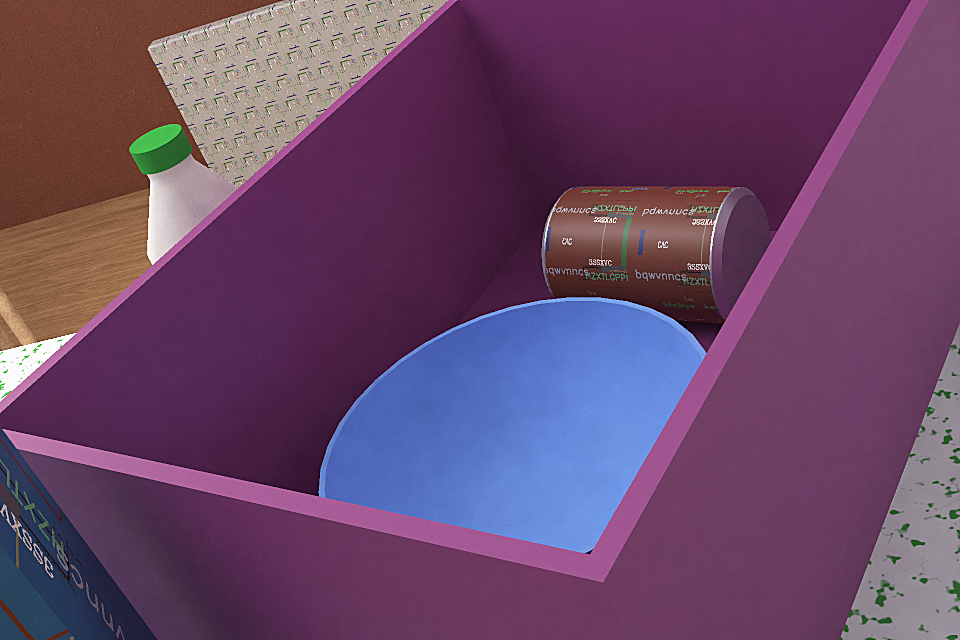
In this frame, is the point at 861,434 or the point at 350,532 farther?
the point at 861,434

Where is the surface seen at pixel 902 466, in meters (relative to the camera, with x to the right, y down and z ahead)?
(0.189, 0.066, 0.521)

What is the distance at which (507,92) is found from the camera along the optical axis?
0.738 metres

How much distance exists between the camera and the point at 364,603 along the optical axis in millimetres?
382

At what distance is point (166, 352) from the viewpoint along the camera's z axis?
54.7cm

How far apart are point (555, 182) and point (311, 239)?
207 millimetres

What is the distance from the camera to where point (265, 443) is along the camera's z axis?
1.981 ft

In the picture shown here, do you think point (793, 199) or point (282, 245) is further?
point (793, 199)

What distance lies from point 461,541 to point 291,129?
8.030ft

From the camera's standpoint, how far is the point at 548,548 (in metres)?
0.317

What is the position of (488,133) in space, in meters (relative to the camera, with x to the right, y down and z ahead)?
(0.005, -0.120, 0.746)

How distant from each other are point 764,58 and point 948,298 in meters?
0.164

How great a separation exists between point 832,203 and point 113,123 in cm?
322.1

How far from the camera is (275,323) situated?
0.604m

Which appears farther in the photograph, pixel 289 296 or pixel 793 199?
pixel 793 199

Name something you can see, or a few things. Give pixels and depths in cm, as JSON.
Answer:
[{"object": "bowl", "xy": [517, 420], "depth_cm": 61.6}]

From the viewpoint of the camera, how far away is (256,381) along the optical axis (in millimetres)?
596

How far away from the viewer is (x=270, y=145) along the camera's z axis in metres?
2.716
